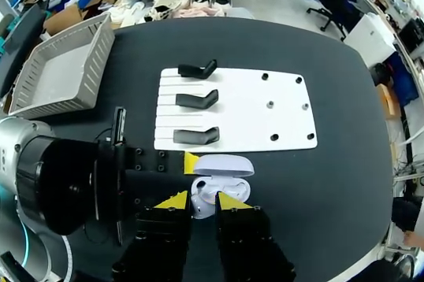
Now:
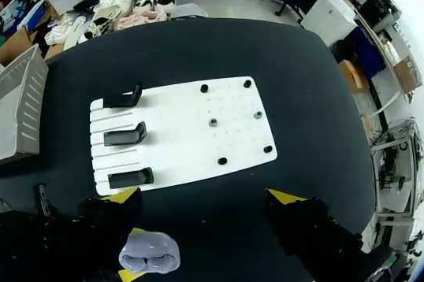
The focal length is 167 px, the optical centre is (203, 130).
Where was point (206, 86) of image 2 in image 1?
[266, 75]
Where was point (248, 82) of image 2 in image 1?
[299, 79]
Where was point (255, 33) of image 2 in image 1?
[306, 41]
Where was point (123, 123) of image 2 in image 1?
[192, 91]
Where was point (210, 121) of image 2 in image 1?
[267, 103]
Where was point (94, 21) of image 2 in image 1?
[156, 8]
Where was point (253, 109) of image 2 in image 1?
[302, 101]
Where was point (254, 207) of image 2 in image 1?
[293, 187]
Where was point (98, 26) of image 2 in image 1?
[158, 13]
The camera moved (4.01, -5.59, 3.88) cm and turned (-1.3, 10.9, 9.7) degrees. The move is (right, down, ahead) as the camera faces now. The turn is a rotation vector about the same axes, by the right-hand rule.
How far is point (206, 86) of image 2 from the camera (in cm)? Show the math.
Match in image 1: (266, 75)
Lens distortion: too large to triangulate
Depth ≈ 26.4 cm
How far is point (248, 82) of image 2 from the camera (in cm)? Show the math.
Match in image 1: (299, 79)
Lens distortion: too large to triangulate
Depth ≈ 28.1 cm
